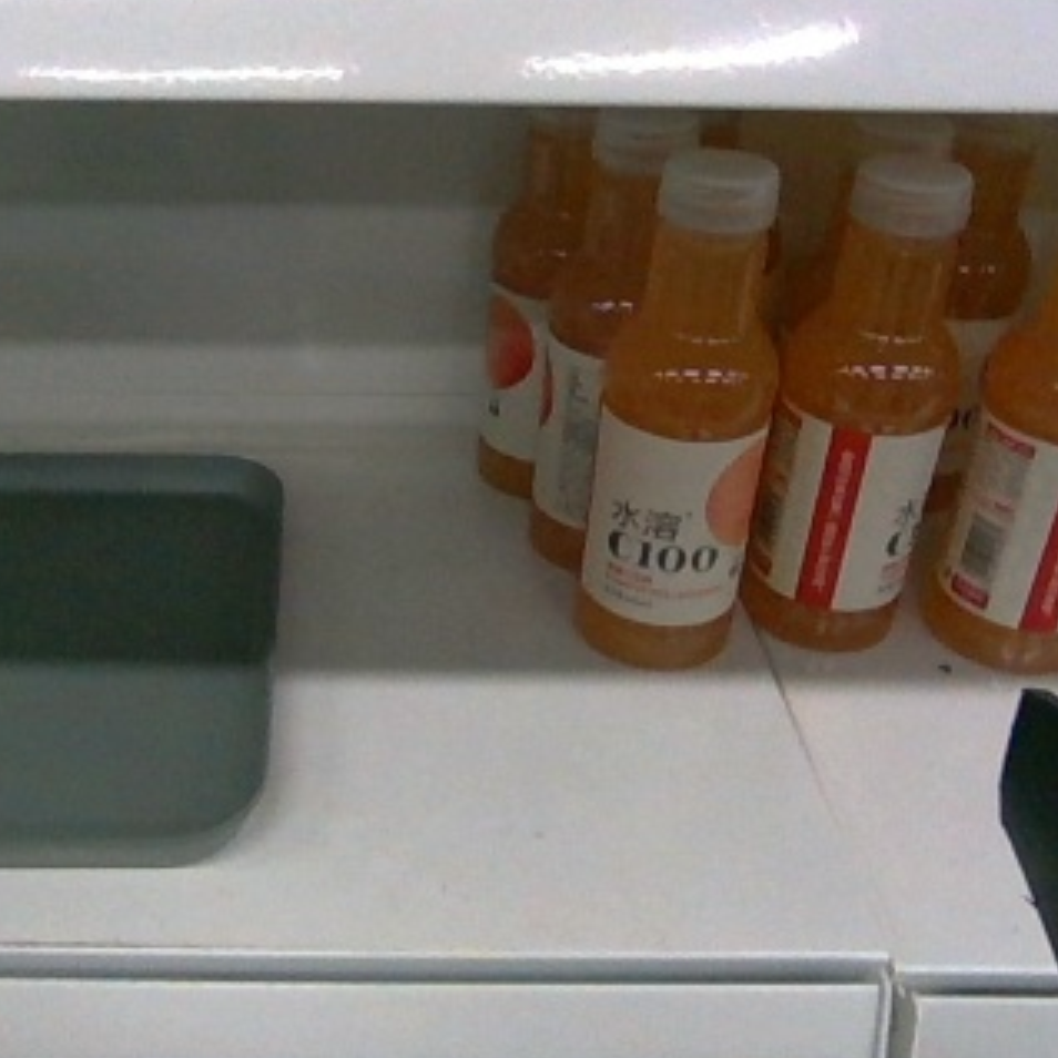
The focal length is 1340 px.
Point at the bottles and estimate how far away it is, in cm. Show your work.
Location: (853, 434)
Edges: (821, 651), (912, 146)
Apparent size = √((912 − 821)² + (651 − 146)²) = 513 px
Real size ≈ 19.6 cm
Depth = focal length × real size / apparent size = 1340 × 19.6 / 513 = 51.2 cm
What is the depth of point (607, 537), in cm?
50.7
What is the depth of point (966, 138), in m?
0.52
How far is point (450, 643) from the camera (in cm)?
53.4
